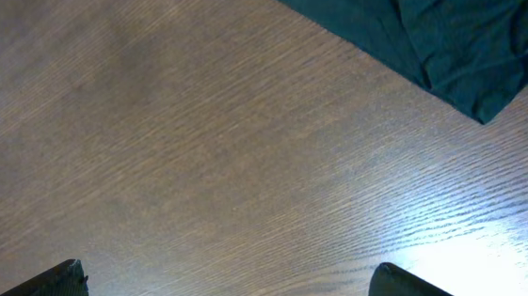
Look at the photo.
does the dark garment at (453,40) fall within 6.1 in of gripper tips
No
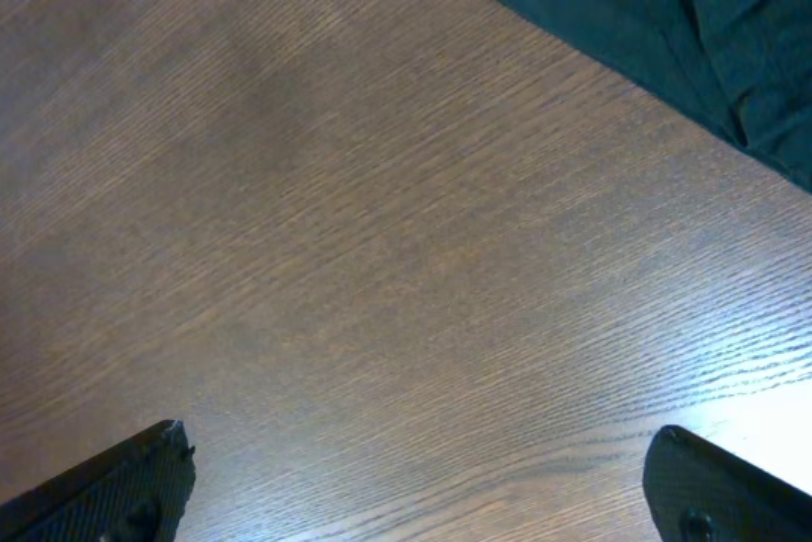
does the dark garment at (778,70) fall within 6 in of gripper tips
No
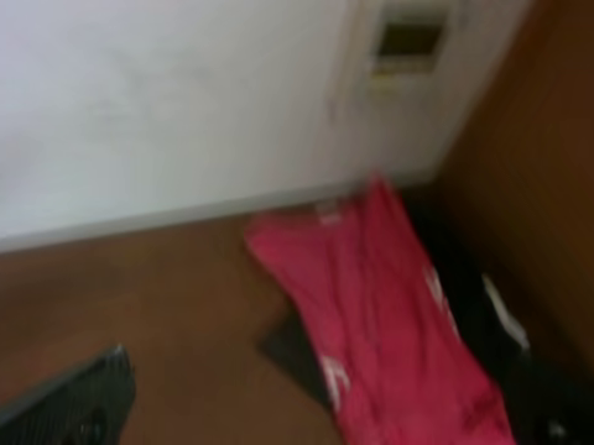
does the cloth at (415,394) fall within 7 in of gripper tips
No
